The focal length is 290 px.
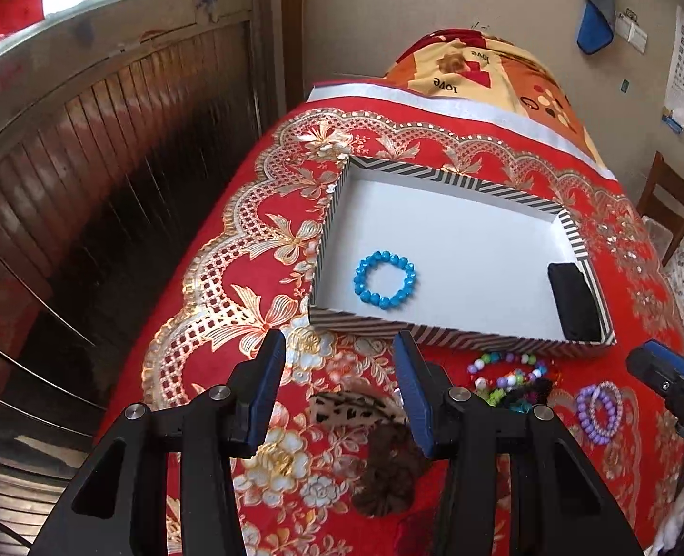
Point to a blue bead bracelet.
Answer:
[384, 280]

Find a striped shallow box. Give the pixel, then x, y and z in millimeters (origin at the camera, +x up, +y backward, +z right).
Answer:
(437, 174), at (133, -351, 124)

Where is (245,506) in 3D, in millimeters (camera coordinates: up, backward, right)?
(-170, -160, -70)

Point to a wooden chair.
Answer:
[670,201]

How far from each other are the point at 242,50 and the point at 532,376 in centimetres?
72.9

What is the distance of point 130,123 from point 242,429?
398 mm

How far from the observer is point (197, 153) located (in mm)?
447

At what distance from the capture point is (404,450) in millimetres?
180

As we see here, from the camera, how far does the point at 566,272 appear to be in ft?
0.898

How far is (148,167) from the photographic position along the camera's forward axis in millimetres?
332

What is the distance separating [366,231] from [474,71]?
0.531 meters

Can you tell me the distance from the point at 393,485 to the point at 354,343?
123 millimetres

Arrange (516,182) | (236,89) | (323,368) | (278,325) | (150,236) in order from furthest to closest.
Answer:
(236,89) > (516,182) > (150,236) > (278,325) > (323,368)

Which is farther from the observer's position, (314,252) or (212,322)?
(314,252)

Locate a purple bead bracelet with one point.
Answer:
(599, 412)

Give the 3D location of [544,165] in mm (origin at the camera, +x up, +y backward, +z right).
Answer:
(206, -422, 378)

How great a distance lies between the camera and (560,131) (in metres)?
0.435

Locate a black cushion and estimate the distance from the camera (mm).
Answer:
(573, 302), 247 mm

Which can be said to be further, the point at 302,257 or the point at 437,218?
the point at 437,218

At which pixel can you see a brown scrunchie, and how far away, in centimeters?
(389,472), 16.1 centimeters

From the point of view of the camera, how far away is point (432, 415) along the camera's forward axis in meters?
0.074

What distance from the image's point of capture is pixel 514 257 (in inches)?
12.31

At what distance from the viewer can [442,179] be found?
354 mm
